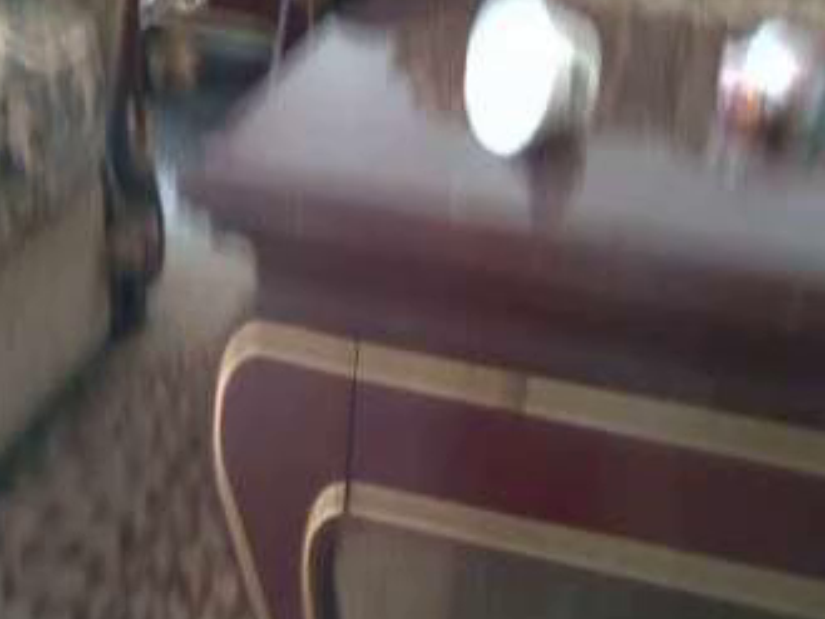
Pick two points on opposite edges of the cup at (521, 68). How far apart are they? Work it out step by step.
Actual size ≈ 11.1 cm
Edge pixels: (463, 63), (601, 77)
Size in the image = √((601 − 463)² + (77 − 63)²) = 139 px
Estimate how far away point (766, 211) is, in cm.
55.4
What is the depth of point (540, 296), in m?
0.508
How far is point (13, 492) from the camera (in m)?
1.138
